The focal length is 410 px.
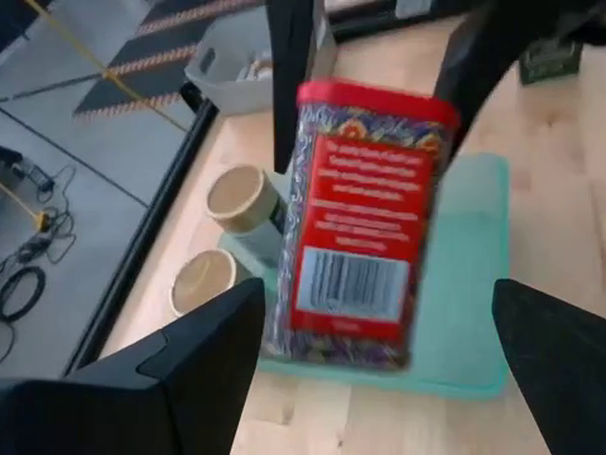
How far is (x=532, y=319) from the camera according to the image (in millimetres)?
83

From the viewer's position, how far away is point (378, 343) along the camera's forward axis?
0.377ft

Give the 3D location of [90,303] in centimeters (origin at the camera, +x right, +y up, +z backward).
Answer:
(-91.7, -33.2, -185.2)

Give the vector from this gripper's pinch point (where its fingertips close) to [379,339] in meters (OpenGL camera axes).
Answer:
(0.002, -0.012, -0.007)

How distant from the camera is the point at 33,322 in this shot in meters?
1.947

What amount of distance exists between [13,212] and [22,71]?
2.288 m

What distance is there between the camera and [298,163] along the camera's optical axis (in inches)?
4.43

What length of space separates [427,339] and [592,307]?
12.4 cm

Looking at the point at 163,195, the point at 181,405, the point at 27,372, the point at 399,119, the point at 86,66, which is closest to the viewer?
the point at 181,405

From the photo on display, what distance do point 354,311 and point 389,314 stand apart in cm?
1.0

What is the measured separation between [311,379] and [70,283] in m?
1.979

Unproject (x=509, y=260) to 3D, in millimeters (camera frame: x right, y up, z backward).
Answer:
(173, -28, -328)

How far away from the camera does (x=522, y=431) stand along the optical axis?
10.26 inches

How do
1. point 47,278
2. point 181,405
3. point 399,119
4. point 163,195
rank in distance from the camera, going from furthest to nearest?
point 47,278, point 163,195, point 399,119, point 181,405

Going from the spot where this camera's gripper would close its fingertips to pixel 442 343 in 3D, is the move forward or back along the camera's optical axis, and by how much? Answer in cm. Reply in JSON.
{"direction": "forward", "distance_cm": 20.8}

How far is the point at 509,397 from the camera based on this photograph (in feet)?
0.903

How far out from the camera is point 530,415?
10.37 inches

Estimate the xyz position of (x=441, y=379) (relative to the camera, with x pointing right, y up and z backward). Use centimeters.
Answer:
(10.5, -11.6, -30.1)

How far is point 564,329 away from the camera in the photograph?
73 millimetres

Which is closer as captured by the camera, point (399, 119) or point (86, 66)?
point (399, 119)

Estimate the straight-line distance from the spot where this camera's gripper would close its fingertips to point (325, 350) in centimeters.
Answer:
2.2

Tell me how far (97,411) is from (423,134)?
0.092m

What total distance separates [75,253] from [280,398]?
2.080 metres

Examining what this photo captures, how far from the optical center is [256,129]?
590 mm

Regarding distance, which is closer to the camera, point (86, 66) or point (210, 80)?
point (210, 80)

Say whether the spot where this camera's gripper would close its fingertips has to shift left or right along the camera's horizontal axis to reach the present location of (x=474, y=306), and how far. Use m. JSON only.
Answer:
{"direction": "right", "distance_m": 0.119}

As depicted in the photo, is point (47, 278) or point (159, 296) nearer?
point (159, 296)
